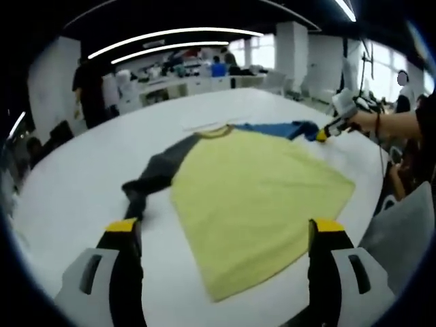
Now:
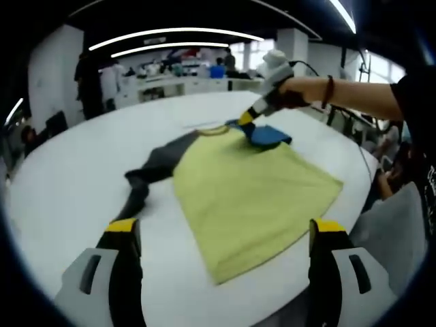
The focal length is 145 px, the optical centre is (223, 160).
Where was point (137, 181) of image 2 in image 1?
[134, 194]
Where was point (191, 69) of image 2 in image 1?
[193, 69]
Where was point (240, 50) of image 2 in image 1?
[240, 47]
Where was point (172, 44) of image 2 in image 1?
[171, 46]
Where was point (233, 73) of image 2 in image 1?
[235, 70]
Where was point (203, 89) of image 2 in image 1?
[206, 89]
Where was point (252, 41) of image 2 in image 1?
[252, 37]
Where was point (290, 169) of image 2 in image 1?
[298, 171]
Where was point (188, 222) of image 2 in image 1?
[186, 236]
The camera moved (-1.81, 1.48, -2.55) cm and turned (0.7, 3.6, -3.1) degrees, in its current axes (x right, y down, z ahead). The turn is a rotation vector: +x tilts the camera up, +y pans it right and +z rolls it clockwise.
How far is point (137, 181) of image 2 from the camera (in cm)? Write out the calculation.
Same point in image 1: (134, 194)
Lens distortion: too large to triangulate
Depth by eye ~ 23.7 cm
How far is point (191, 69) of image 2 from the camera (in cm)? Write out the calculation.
Same point in image 1: (193, 69)
Lens distortion: too large to triangulate
Depth by eye ~ 462.0 cm
